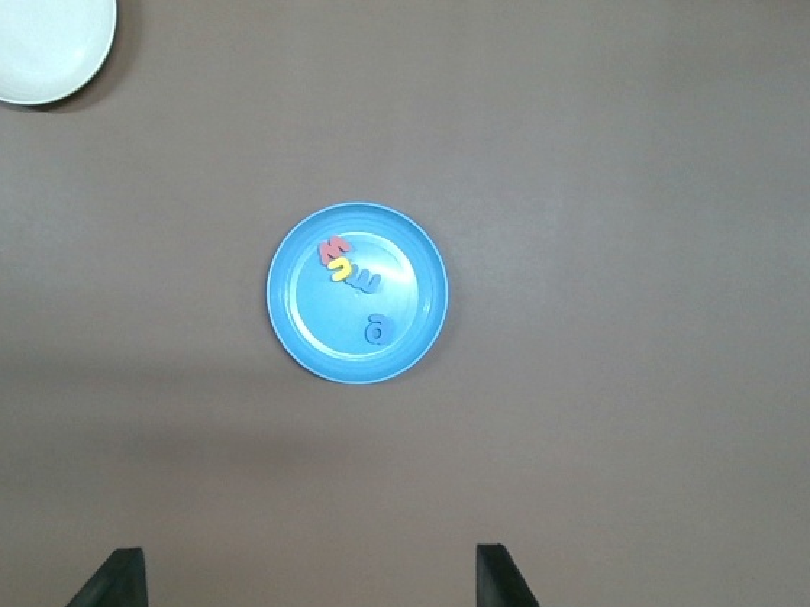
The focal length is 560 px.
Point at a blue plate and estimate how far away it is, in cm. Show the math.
Location: (357, 289)
Edges: (267, 293), (448, 293)
Size in pixels = 448 − 267 = 181 px
Actual size ≈ 19.9 cm
Depth = focal length × actual size ÷ size in pixels = 560 × 19.9 ÷ 181 = 61.6 cm
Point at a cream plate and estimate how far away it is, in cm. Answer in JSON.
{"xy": [25, 51], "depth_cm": 60.6}
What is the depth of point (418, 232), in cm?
60.8
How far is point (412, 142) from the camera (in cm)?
61.7
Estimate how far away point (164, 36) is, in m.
0.610
